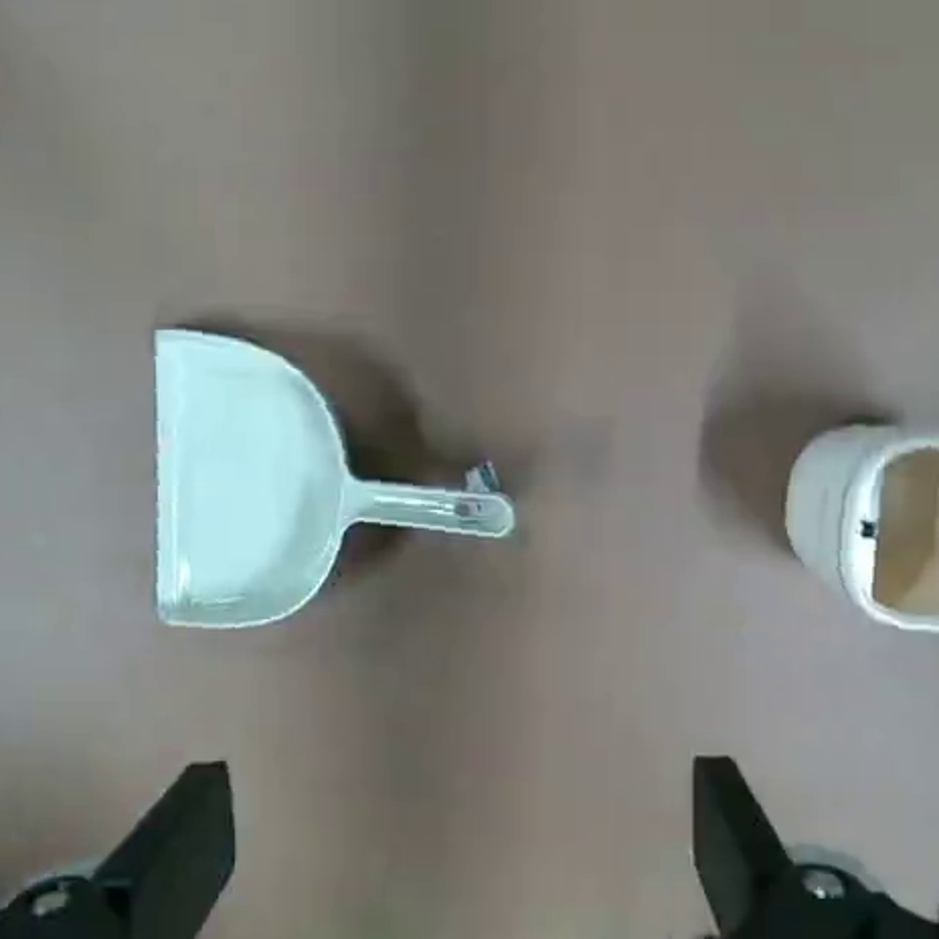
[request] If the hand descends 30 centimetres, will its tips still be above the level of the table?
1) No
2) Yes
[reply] 2
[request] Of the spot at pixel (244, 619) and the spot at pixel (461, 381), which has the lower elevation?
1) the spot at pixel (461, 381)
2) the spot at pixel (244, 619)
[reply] 1
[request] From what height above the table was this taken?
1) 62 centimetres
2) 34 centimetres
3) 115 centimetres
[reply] 1
